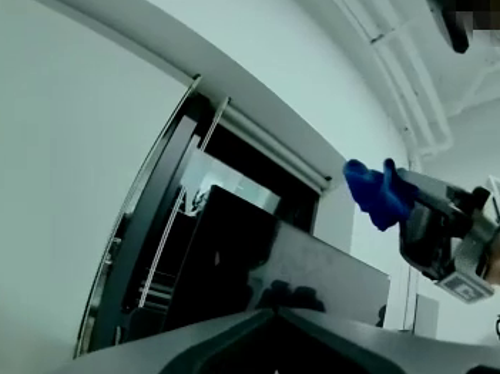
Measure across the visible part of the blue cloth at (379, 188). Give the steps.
Physical span: about 6.6 cm
Edge pixels: (359, 207), (397, 172)
Span in pixels = sqrt((397 - 359)^2 + (207 - 172)^2) = 52 px
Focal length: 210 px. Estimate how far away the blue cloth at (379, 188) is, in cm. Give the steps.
Depth = focal length * physical span / span in pixels = 210 * 6.6 / 52 = 26.7 cm
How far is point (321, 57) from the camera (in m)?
1.08
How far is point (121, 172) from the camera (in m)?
0.52
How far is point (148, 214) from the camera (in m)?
0.62
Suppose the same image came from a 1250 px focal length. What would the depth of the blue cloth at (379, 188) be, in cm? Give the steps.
Depth = focal length * physical span / span in pixels = 1250 * 6.6 / 52 = 158.7 cm
